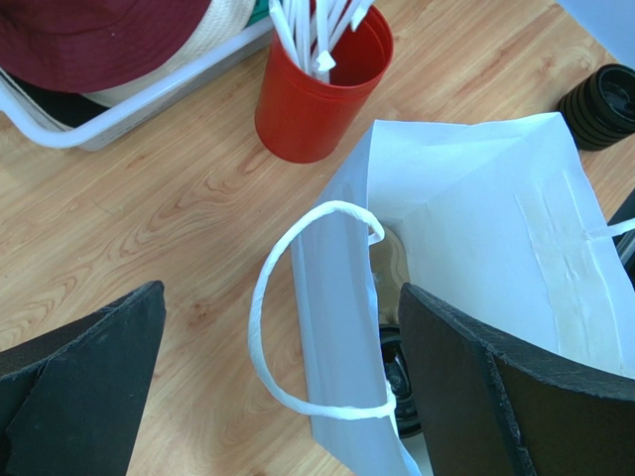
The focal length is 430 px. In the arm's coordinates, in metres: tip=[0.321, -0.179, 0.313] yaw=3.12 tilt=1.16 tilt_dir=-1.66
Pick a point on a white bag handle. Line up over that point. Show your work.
White bag handle: pixel (363, 217)
Spot straight below the gripper: (238, 339)
Gap right in the image ≈ 0.047 m
Gap up in the image ≈ 0.046 m
Image right, in the arm's axes = (cos(yaw), sin(yaw)) = (cos(3.12), sin(3.12)) = (-1.000, 0.022)
Image up, in the arm's axes = (-sin(yaw), cos(yaw)) = (-0.022, -1.000)
Move = gap right * image right + gap up * image up = 0.047 * (-1.000, 0.022) + 0.046 * (-0.022, -1.000) = (-0.048, -0.045) m
Goal = tip + move = (0.321, -0.179) + (-0.048, -0.045) = (0.273, -0.224) m
Distance to move = sqrt((-0.048)^2 + (-0.045)^2) = 0.066 m
Already lined up (within 0.02 m)? 0.066 >= 0.02, so no
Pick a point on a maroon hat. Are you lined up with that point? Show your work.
Maroon hat: pixel (75, 45)
Spot straight below the gripper: (238, 339)
Gap right in the image ≈ -0.147 m
Gap up in the image ≈ 0.223 m
Image right, in the arm's axes = (cos(yaw), sin(yaw)) = (cos(3.12), sin(3.12)) = (-1.000, 0.022)
Image up, in the arm's axes = (-sin(yaw), cos(yaw)) = (-0.022, -1.000)
Move = gap right * image right + gap up * image up = -0.147 * (-1.000, 0.022) + 0.223 * (-0.022, -1.000) = (0.142, -0.226) m
Goal = tip + move = (0.321, -0.179) + (0.142, -0.226) = (0.463, -0.405) m
Distance to move = sqrt(0.142^2 + (-0.226)^2) = 0.267 m
Lined up (within 0.02 m)? 0.267 >= 0.02, so no
